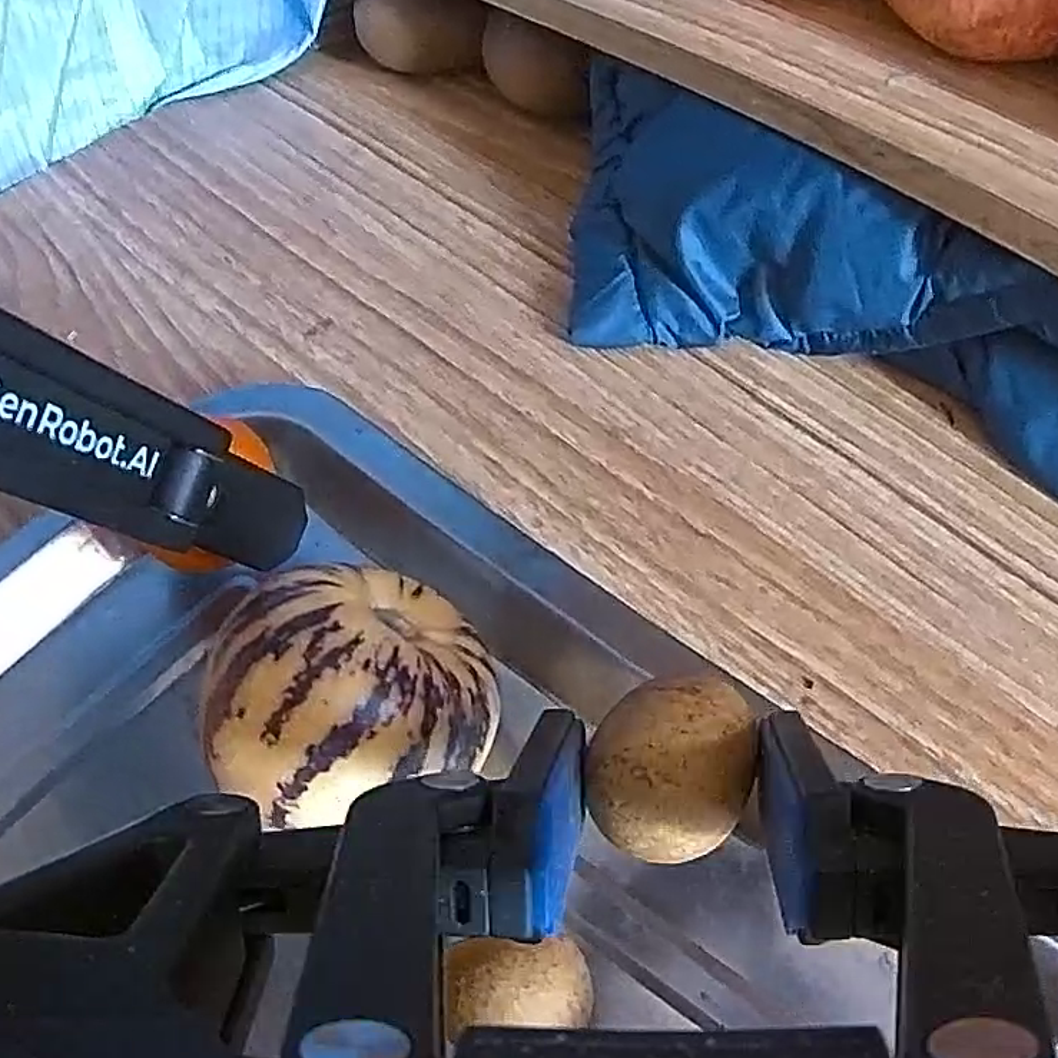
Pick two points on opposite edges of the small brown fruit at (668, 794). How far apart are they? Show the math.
True size ≈ 2.5 cm
Edges: (665, 865), (675, 678)
Size in the image = √((675 - 665)² + (865 - 678)²) = 187 px
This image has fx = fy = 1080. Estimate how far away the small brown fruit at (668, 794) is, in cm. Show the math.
Distance from the camera = focal length × true size / size in the image = 1080 × 2.5 / 187 = 14.4 cm
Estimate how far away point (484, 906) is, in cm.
9.7
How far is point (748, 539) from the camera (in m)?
0.24
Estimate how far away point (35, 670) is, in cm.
21.1
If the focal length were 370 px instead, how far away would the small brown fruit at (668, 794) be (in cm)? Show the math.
Distance from the camera = focal length × true size / size in the image = 370 × 2.5 / 187 = 4.9 cm
